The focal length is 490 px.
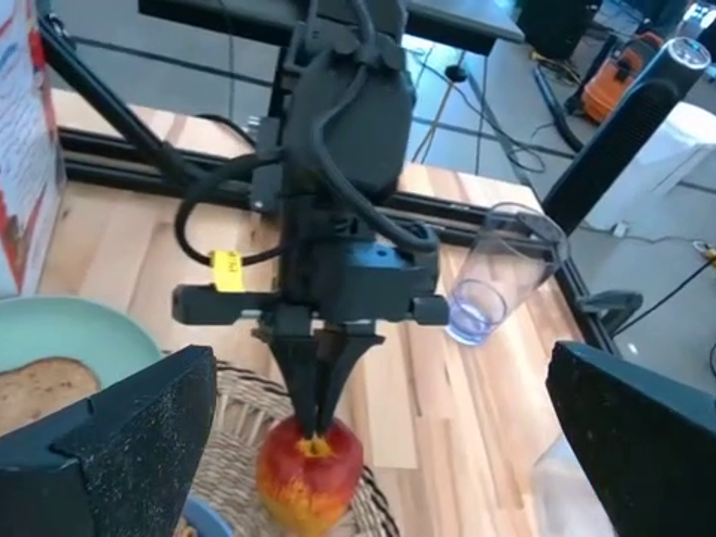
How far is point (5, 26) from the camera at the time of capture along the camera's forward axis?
32.4 centimetres

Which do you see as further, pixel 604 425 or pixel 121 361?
pixel 121 361

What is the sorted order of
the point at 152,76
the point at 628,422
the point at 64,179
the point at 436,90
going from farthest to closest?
the point at 436,90 → the point at 152,76 → the point at 64,179 → the point at 628,422

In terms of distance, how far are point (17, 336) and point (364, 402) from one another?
0.963 feet

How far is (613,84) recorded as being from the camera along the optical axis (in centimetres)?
331.3

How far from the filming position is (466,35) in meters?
0.933

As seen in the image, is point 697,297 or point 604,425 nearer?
point 604,425

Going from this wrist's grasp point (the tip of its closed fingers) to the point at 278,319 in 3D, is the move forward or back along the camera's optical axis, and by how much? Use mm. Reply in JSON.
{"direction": "forward", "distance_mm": 180}

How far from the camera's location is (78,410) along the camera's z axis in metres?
0.069

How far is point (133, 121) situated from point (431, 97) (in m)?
2.799

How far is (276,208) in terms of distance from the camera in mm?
574

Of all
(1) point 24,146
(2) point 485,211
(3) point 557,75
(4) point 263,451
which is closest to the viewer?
(4) point 263,451

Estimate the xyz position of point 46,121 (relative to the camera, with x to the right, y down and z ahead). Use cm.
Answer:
(-28.4, -13.4, 43.3)

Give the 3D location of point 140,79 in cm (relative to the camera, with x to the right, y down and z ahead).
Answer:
(-103.0, -89.5, 227.1)

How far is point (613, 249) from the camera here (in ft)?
8.069

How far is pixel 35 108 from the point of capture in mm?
398

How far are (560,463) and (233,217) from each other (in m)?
0.435

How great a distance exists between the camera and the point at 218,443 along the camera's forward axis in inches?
14.92

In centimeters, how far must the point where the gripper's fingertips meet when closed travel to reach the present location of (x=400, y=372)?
38.9

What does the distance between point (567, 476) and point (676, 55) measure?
1293mm

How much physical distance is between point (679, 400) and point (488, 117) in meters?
3.260

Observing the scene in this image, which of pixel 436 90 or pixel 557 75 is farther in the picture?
pixel 557 75

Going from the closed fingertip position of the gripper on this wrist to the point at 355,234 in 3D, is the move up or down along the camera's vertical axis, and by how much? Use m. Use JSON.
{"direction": "up", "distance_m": 0.039}

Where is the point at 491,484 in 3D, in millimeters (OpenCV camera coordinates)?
(119, 192, 432)

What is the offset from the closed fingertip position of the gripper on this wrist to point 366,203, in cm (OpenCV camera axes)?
(-0.4, -5.0, 11.6)

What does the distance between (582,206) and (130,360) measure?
147.9 centimetres

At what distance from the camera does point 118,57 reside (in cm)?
236.1
